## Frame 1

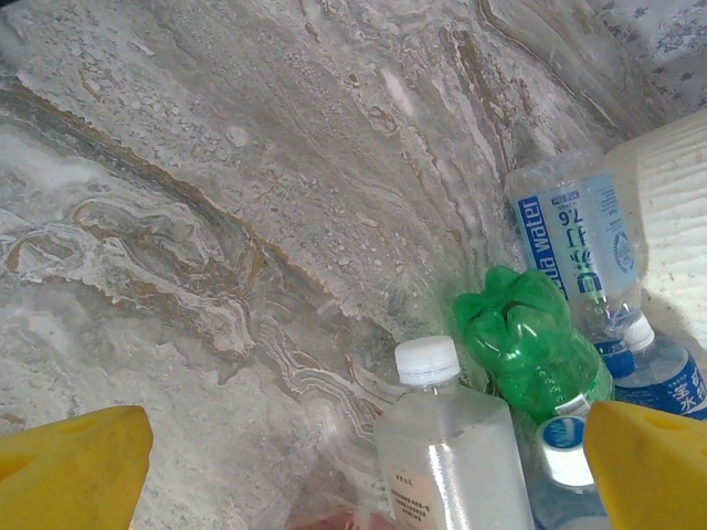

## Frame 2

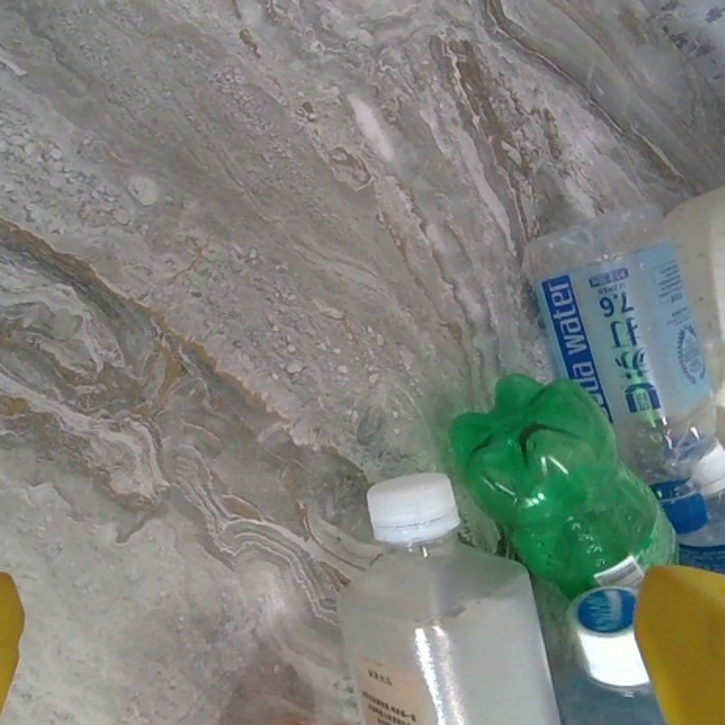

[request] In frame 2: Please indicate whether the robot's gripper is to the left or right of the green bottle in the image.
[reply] Left.
